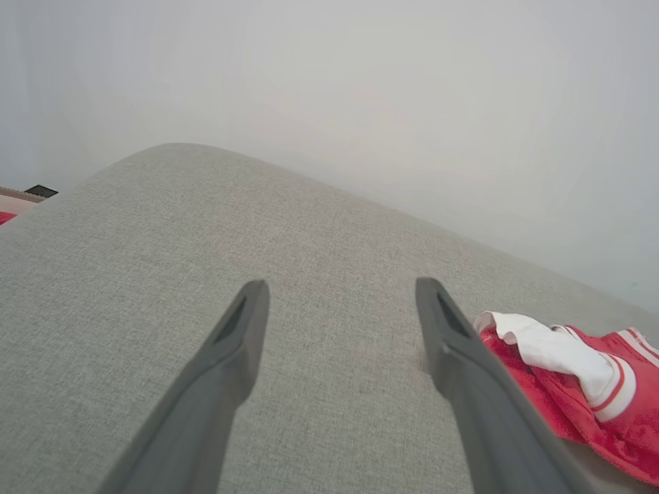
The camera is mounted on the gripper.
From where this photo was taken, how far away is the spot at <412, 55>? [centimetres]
In this image, the depth of the spot at <412, 55> is roughly 54.7 cm.
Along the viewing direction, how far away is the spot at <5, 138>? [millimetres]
The range from the camera to the spot at <5, 138> is 704 mm.
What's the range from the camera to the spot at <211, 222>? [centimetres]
The spot at <211, 222> sits 36.1 cm from the camera.
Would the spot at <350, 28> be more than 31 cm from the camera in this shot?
yep
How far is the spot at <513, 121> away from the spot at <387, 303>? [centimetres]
From the spot at <513, 121> to the spot at <387, 303> it is 44.1 cm.
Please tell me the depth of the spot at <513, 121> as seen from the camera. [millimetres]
The camera sees the spot at <513, 121> at a depth of 583 mm.
